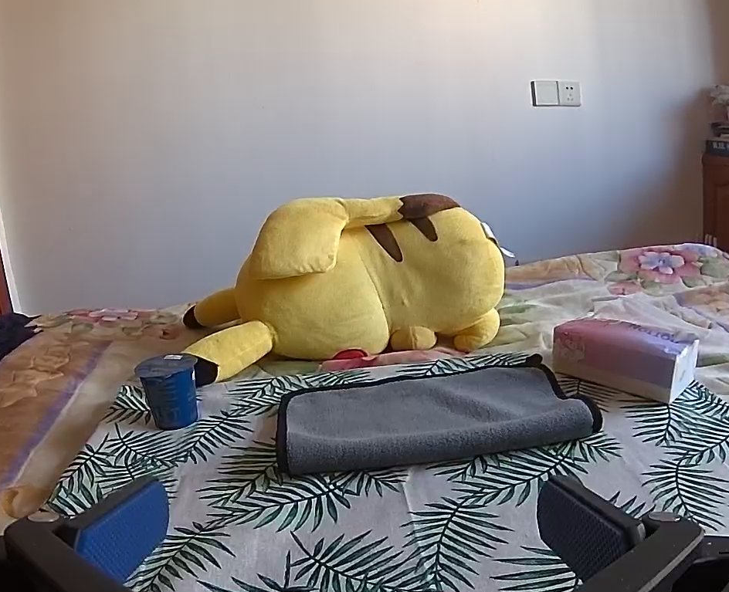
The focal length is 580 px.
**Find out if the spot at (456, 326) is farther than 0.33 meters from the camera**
yep

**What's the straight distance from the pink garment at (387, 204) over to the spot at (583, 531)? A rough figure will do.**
This photo doesn't show any pink garment.

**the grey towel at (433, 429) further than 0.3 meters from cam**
yep

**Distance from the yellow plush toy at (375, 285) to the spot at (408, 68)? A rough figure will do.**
approx. 1.16 meters

